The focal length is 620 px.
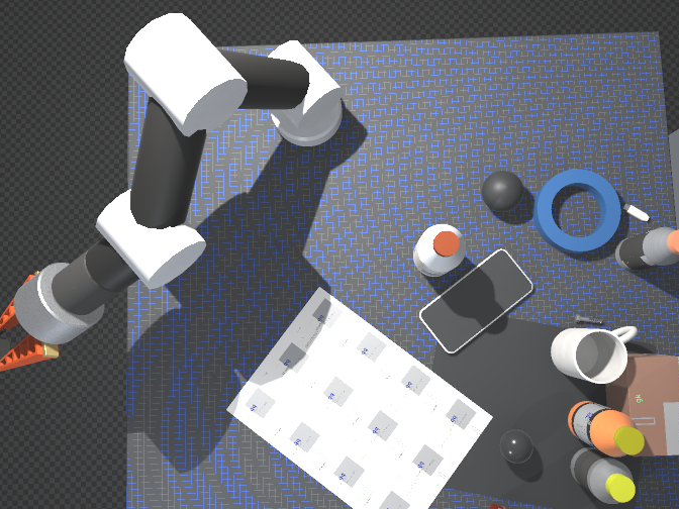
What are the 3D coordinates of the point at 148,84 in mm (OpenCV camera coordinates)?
(-169, -151, 561)

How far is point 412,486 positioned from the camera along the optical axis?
2.733 feet

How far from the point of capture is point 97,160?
1.77 m

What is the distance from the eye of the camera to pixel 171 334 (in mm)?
872

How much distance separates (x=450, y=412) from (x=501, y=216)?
28.1cm

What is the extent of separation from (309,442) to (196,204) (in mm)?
366

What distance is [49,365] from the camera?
172.1cm

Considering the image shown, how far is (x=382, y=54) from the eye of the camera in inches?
35.39

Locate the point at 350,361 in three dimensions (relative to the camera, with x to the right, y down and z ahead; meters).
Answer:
(0.015, 0.146, 0.855)

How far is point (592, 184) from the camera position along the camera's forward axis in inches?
33.06

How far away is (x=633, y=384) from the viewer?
2.486 ft

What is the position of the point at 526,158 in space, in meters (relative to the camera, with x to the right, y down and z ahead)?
(0.267, -0.137, 0.872)

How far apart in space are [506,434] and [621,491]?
15.1 centimetres

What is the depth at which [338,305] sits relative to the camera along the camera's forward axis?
2.833ft

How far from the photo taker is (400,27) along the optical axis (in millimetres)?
1771

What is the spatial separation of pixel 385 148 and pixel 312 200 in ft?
0.42

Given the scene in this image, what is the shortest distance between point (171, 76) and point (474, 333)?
0.52 meters

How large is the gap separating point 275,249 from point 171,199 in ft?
0.92
